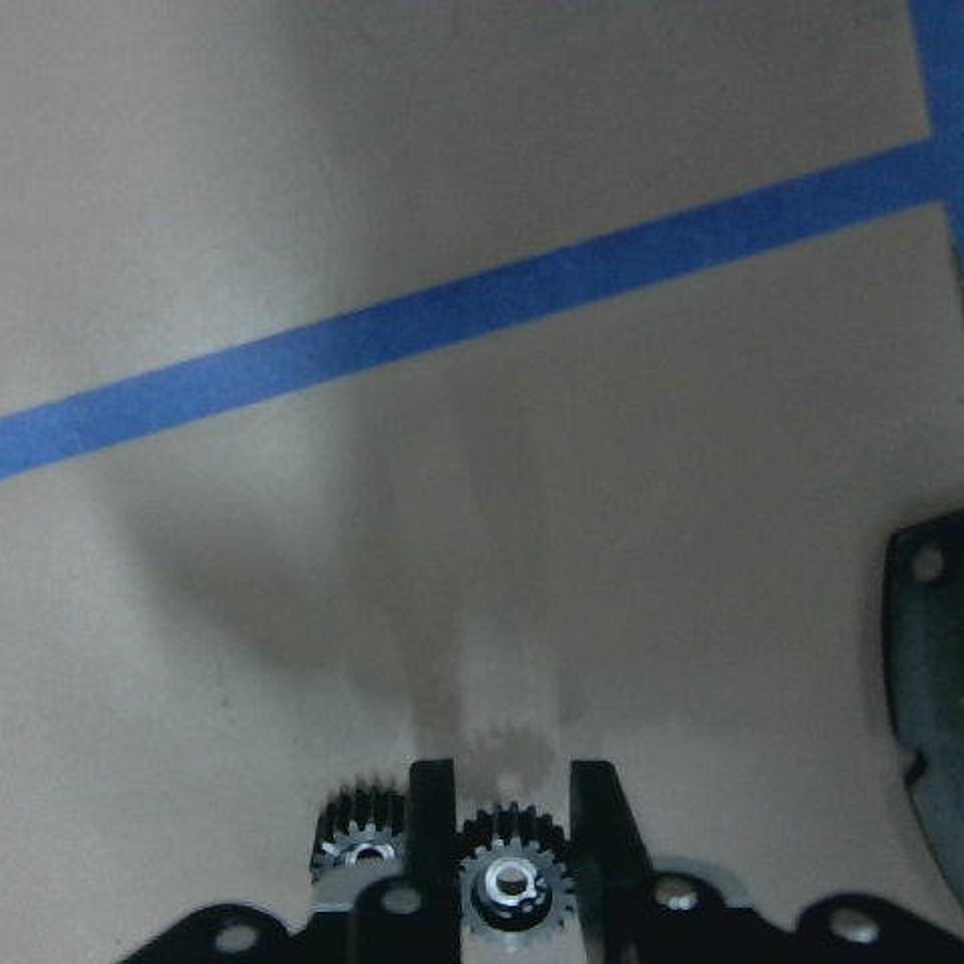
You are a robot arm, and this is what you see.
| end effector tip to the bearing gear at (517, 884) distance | 1.1 cm |
